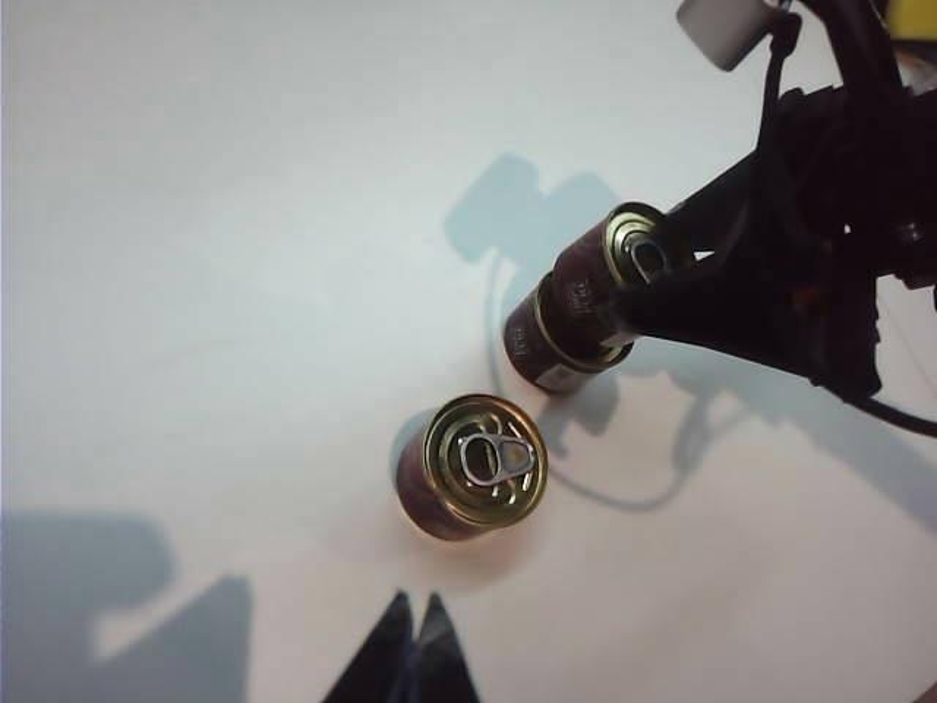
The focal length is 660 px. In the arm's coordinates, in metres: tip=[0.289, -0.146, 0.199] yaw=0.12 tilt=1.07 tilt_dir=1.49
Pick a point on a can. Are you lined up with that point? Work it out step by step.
Can: pixel (473, 467)
Where the gripper would land if lowered straight down: (282, 689)
Gap right in the image ~ 0.054 m
Gap up in the image ~ 0.075 m
Image right, in the arm's axes = (cos(yaw), sin(yaw)) = (cos(0.12), sin(0.12)) = (0.993, 0.120)
Image up, in the arm's axes = (-sin(yaw), cos(yaw)) = (-0.120, 0.993)
Move = gap right * image right + gap up * image up = 0.054 * (0.993, 0.120) + 0.075 * (-0.120, 0.993) = (0.045, 0.081) m
Goal = tip + move = (0.289, -0.146) + (0.045, 0.081) = (0.334, -0.065) m
Length of the move = sqrt(0.045**2 + 0.081**2) = 0.093 m
Lined up (within 0.02 m)? 0.093 >= 0.02, so no
